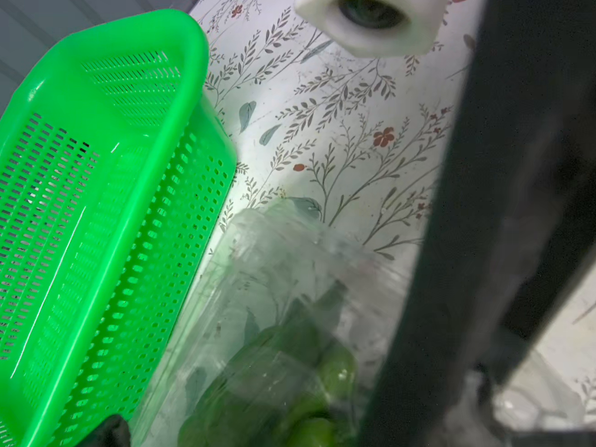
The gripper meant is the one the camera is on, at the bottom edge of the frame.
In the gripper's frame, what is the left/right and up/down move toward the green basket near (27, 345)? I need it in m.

0.271m left and 0.150m down

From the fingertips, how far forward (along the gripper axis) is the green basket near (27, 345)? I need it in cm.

19.9cm

